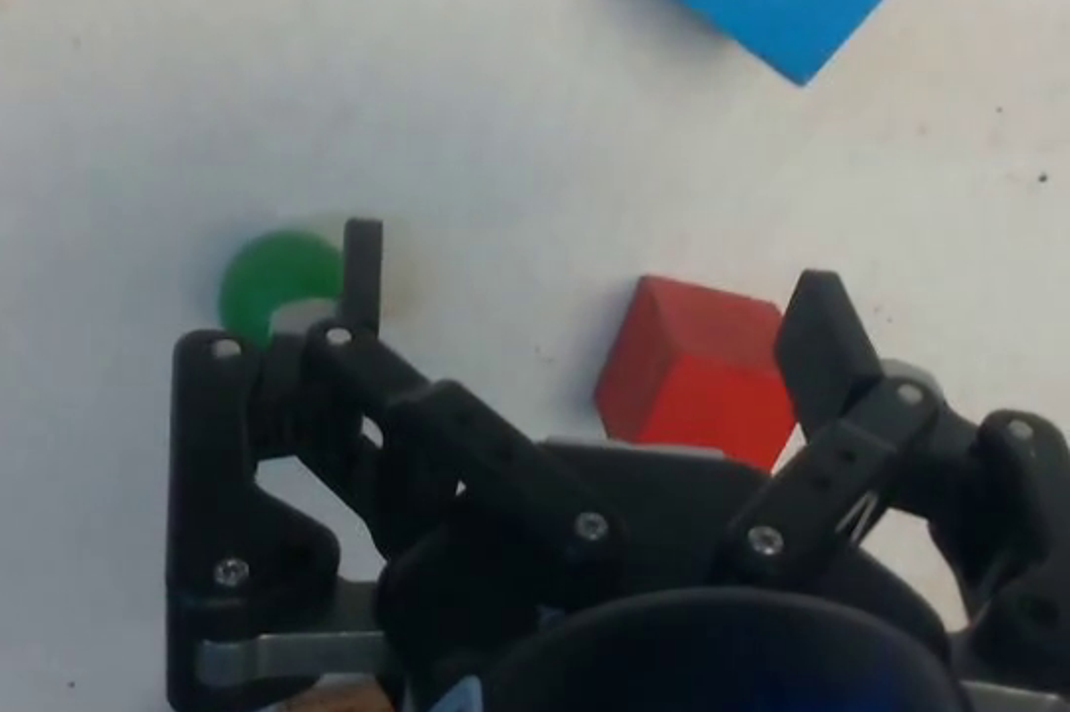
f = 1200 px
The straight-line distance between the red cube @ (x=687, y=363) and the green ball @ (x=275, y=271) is 12.5 cm.
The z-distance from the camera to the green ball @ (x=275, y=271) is 35.2 cm.
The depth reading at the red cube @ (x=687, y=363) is 35.9 cm.
